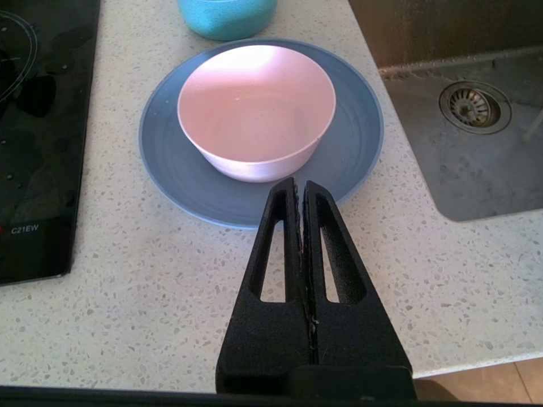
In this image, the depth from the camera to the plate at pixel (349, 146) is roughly twenty-nine centimetres.
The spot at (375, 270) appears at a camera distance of twenty-eight centimetres.
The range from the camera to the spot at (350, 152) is twenty-nine centimetres.
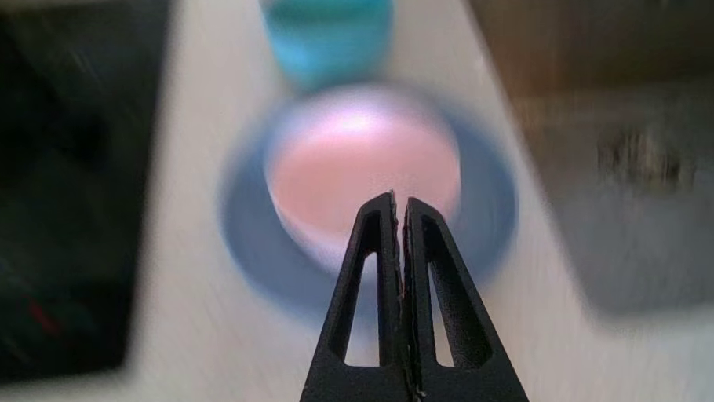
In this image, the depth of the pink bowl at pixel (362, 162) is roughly thirty-five centimetres.
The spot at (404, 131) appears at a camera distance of thirty-four centimetres.
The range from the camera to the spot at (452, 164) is thirty-one centimetres.
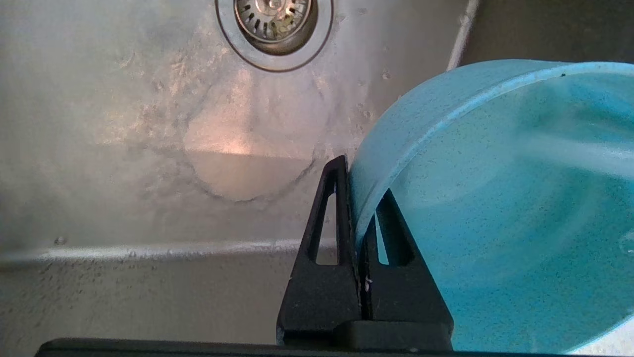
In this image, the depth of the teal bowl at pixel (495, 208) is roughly sixteen centimetres.
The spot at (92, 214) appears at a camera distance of thirty centimetres.
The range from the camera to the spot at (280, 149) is thirty-five centimetres.
